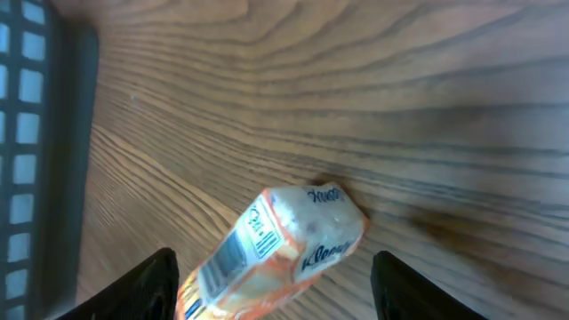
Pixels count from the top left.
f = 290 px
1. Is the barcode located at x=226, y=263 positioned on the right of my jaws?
no
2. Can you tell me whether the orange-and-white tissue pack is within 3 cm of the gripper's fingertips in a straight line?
yes
